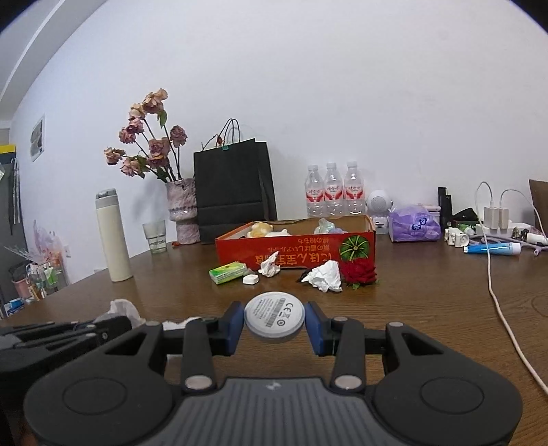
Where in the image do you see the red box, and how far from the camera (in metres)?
[295,250], 0.488 metres

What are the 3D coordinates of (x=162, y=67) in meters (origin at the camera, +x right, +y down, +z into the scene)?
(-0.512, -0.815, 0.862)

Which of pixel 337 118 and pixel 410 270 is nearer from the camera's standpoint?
pixel 410 270

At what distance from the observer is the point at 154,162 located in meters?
0.76

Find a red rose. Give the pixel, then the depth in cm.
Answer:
(359, 271), 38.9 cm

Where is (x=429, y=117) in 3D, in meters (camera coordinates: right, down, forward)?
(0.509, -0.424, 0.649)

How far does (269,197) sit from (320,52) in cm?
56.0

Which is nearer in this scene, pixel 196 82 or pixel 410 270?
pixel 410 270

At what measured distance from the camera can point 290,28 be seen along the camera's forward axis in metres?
0.68

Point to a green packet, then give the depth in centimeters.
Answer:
(228, 272), 47.3 centimeters

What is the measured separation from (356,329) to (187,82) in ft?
3.66

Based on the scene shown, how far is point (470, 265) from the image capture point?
39.4cm

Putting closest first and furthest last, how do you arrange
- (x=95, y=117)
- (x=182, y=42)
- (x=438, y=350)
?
(x=438, y=350) → (x=182, y=42) → (x=95, y=117)

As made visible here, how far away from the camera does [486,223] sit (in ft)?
1.76

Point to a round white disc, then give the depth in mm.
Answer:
(274, 317), 122 mm

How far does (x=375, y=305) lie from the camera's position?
325 millimetres

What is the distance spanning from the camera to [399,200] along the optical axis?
2.482 ft

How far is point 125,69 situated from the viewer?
914mm

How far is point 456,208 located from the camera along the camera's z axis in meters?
0.70

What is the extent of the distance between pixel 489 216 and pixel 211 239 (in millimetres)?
882

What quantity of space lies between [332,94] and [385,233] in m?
0.49
